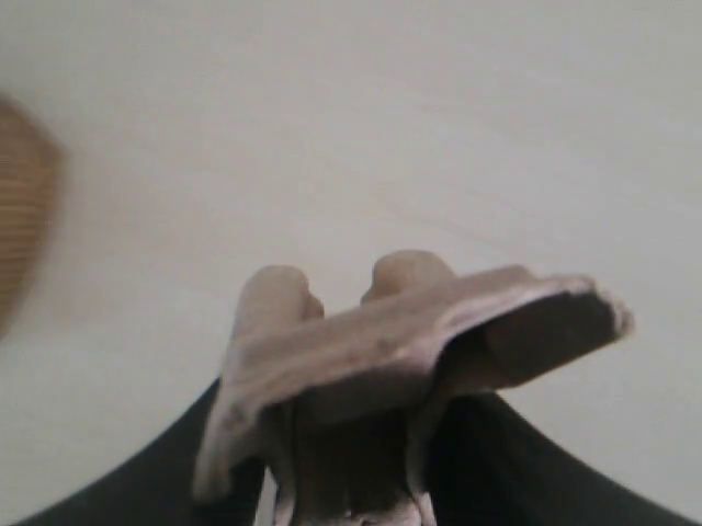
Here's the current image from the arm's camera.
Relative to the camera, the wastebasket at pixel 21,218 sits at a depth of 32.8cm.
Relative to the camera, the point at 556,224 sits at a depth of 35.5cm.
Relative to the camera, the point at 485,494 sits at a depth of 7.6cm.
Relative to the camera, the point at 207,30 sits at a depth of 36.4cm.
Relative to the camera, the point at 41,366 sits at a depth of 36.1cm.
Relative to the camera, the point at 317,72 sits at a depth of 36.3cm.
